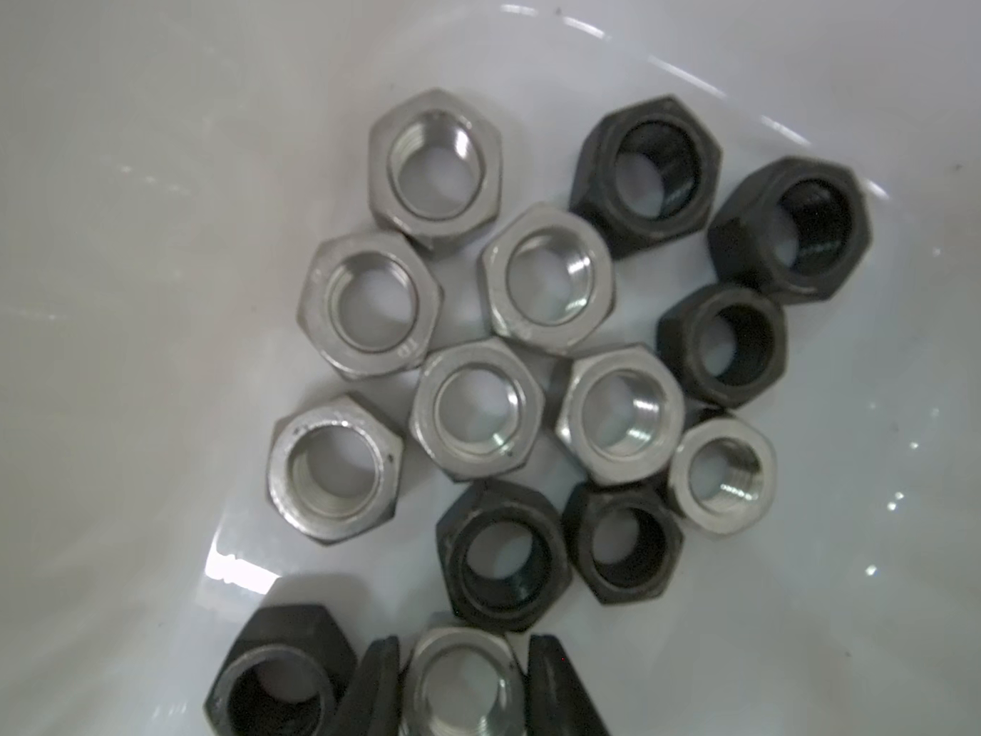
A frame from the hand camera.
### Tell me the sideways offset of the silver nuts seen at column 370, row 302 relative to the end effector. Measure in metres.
left: 0.019 m

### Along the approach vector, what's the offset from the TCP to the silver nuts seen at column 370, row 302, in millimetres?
~34 mm

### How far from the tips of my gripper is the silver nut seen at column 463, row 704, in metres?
~0.012 m

